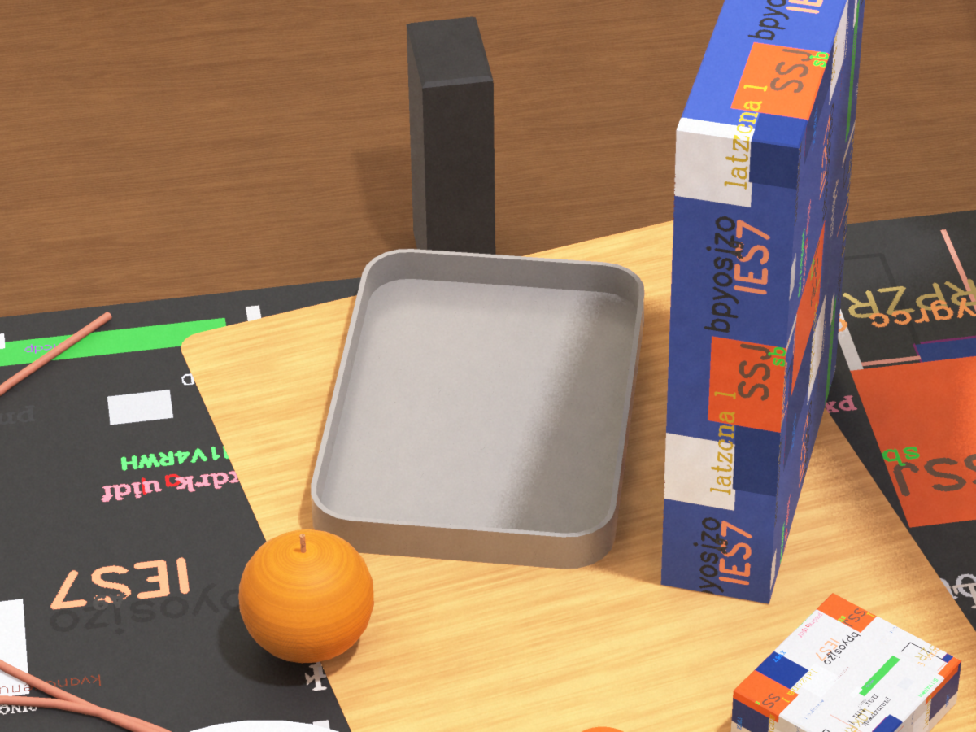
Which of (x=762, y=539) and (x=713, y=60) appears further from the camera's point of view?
(x=762, y=539)

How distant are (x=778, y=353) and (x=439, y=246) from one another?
1722 mm

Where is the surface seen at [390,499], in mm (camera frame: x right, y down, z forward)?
(-49, 67, 1595)

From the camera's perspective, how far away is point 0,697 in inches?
58.79

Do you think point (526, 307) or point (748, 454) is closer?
point (748, 454)

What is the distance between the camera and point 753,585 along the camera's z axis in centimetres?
153.4

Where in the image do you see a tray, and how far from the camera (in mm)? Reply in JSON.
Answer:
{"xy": [482, 409], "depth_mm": 1646}

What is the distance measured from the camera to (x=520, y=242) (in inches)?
128.28

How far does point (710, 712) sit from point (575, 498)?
15.7 centimetres

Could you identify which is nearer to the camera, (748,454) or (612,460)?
(748,454)

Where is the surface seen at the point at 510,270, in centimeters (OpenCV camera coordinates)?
(1.2, -5.2, 171.5)

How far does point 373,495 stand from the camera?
159.7 cm

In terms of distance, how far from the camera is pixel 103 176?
335.1 cm

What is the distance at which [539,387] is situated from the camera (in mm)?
1658

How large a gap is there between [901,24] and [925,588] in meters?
2.074

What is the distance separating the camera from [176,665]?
1514 mm

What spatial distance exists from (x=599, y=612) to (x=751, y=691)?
4.32 inches

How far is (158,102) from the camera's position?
11.324ft
